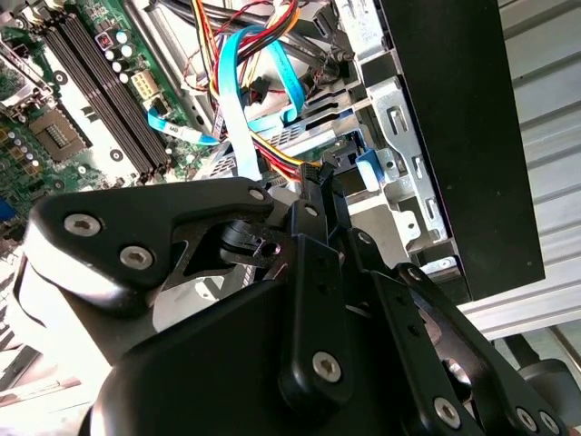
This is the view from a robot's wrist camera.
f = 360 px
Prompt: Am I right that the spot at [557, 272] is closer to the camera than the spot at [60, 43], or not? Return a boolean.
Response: False

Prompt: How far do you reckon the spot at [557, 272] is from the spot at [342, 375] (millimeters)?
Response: 423

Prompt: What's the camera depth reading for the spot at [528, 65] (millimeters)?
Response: 283

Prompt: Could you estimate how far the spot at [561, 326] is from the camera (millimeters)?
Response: 1224

